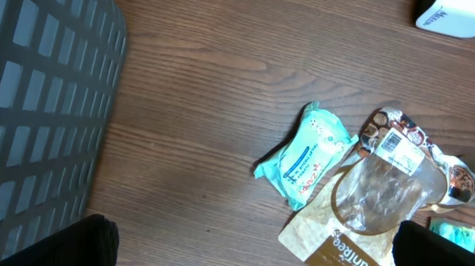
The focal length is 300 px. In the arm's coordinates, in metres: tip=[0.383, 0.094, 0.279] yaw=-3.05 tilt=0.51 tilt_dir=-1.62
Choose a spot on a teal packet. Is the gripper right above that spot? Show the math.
Teal packet: at (293, 169)
Where the gripper would land: (234, 165)
Offset right in the picture ≈ 0.068 m
Offset up in the picture ≈ -0.001 m
Picture right, in the arm's axes = (cos(yaw), sin(yaw)) = (cos(-3.05), sin(-3.05)) = (-0.996, -0.091)
Picture up, in the arm's axes = (-sin(yaw), cos(yaw)) = (0.091, -0.996)
Move = offset right × picture right + offset up × picture up = 0.068 × (-0.996, -0.091) + (-0.001) × (0.091, -0.996) = (-0.068, -0.005) m
Goal = tip + move = (0.383, 0.094) + (-0.068, -0.005) = (0.315, 0.089) m
Distance to move = √((-0.068)² + (-0.005)²) = 0.068 m
Lined up (within 0.02 m)? 0.068 ≥ 0.02, so no
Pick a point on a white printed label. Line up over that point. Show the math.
White printed label: at (396, 150)
Where the gripper would land: (234, 165)
Offset right in the picture ≈ 0.192 m
Offset up in the picture ≈ 0.023 m
Picture right, in the arm's axes = (cos(yaw), sin(yaw)) = (cos(-3.05), sin(-3.05)) = (-0.996, -0.091)
Picture up, in the arm's axes = (-sin(yaw), cos(yaw)) = (0.091, -0.996)
Move = offset right × picture right + offset up × picture up = 0.192 × (-0.996, -0.091) + 0.023 × (0.091, -0.996) = (-0.189, -0.040) m
Goal = tip + move = (0.383, 0.094) + (-0.189, -0.040) = (0.194, 0.054) m
Distance to move = √((-0.189)² + (-0.040)²) = 0.193 m
Lined up before moving (within 0.02 m)? 0.193 ≥ 0.02, so no
